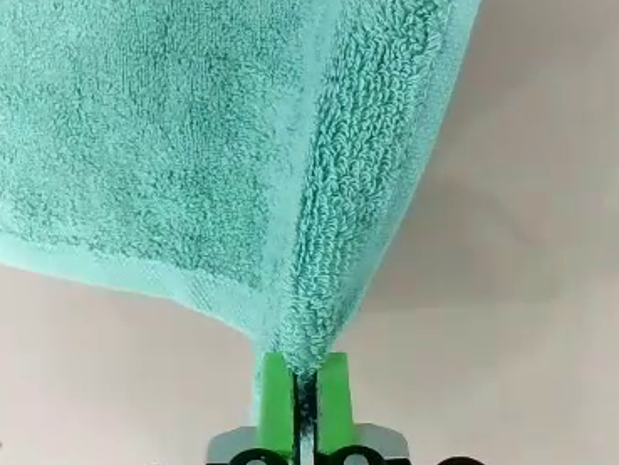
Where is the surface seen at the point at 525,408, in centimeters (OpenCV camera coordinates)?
(9.6, 7.8, 25.2)

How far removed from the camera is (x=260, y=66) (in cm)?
22.6

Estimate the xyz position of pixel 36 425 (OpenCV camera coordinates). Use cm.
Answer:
(-17.6, 12.4, 35.2)

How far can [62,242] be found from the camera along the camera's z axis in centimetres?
28.5

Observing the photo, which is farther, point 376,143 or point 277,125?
point 277,125

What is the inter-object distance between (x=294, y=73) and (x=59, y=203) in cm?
13.4

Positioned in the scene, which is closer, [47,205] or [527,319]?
[527,319]

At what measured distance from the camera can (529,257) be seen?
0.227 metres

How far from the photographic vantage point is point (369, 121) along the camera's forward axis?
134 millimetres

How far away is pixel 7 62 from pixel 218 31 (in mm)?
111

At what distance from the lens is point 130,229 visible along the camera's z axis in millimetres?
270

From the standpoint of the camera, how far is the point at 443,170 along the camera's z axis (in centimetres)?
22.3

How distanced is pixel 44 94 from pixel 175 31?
75mm

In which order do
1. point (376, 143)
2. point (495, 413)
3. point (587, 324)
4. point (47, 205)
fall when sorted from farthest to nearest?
1. point (47, 205)
2. point (495, 413)
3. point (587, 324)
4. point (376, 143)

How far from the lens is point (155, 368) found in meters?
0.300

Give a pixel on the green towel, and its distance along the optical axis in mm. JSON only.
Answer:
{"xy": [156, 67], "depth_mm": 237}

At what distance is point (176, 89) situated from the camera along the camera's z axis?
0.239 m

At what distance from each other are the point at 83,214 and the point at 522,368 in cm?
21.1
